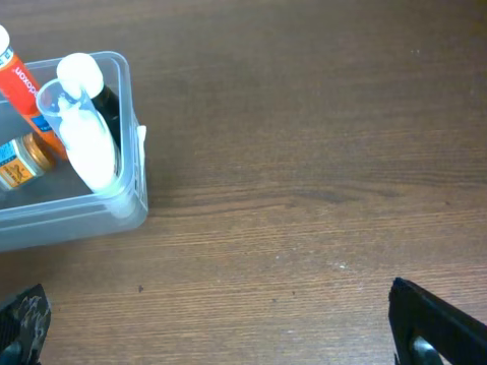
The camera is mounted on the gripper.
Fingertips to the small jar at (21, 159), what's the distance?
27.0 centimeters

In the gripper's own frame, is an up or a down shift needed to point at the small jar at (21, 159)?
down

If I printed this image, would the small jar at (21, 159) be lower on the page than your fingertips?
no

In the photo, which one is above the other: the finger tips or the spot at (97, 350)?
the finger tips

